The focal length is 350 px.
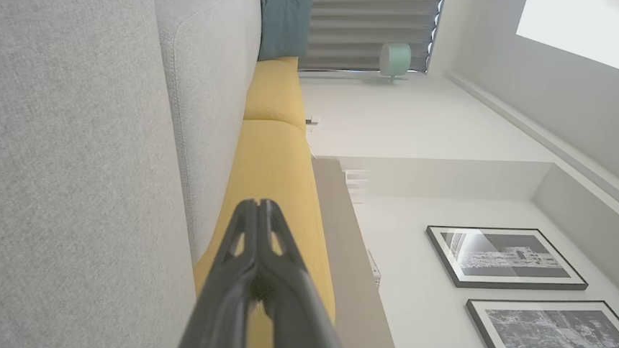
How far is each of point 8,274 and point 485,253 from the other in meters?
2.039

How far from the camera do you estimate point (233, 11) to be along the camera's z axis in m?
1.111

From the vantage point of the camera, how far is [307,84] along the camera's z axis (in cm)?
334.6

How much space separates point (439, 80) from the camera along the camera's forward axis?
12.395 ft

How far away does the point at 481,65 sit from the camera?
3412 mm

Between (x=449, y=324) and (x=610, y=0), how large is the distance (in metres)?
2.150

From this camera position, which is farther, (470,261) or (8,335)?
(470,261)

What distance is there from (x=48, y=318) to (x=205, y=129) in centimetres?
54.5

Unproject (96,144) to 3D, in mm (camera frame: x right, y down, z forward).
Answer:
(-141, -20, 216)

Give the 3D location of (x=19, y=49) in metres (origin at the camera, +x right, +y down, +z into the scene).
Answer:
(-0.137, -0.060, 0.147)

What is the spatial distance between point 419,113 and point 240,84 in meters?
2.012

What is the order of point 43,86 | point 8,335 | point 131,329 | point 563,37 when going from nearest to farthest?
point 8,335
point 43,86
point 131,329
point 563,37

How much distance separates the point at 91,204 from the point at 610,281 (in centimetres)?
231.6

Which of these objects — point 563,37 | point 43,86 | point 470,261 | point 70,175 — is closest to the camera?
point 43,86

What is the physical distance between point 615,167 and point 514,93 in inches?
40.99

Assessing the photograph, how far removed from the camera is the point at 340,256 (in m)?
1.413

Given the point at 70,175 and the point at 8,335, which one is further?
the point at 70,175

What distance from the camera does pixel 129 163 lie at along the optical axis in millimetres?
265

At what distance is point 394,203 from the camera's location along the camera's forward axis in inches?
88.71

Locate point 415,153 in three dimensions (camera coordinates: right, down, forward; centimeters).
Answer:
(63.1, -12.4, 225.5)

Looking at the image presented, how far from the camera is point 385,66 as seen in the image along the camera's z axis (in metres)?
3.350

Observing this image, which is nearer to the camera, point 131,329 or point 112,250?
point 112,250

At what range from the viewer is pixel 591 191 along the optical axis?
2.020 metres
